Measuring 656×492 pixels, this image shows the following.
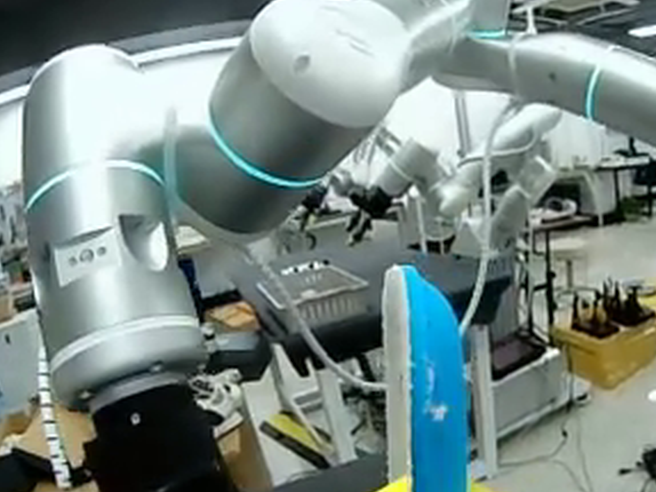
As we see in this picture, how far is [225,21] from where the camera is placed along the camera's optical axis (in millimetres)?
4099

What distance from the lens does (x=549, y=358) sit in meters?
1.716

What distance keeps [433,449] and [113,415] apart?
19.4cm

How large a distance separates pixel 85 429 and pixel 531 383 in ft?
5.244

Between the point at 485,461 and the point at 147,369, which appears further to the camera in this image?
the point at 485,461

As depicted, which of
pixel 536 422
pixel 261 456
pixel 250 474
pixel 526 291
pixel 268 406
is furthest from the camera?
pixel 268 406

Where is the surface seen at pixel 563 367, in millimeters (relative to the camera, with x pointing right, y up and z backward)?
(951, -489, -1757)

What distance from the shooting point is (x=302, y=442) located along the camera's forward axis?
6.611 feet

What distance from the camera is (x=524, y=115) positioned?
1.266 meters

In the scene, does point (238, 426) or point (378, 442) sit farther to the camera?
point (378, 442)

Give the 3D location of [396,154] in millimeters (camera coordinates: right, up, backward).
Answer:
(191, 267, -1379)

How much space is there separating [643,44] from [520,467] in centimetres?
636.3

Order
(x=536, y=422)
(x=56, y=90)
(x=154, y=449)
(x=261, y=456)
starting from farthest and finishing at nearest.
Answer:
(x=536, y=422) > (x=261, y=456) > (x=56, y=90) > (x=154, y=449)

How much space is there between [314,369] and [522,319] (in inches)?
43.28

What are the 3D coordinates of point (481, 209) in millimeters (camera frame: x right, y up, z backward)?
(637, 162, -1960)

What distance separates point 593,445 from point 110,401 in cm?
184.5

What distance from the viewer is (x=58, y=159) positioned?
9.86 inches

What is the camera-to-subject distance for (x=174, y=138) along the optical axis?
30.4 centimetres

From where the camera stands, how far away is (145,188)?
27.0cm

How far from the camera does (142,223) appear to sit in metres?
0.260

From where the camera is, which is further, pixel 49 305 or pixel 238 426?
pixel 238 426

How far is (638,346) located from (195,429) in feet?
7.710

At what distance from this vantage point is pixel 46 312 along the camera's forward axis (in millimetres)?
231
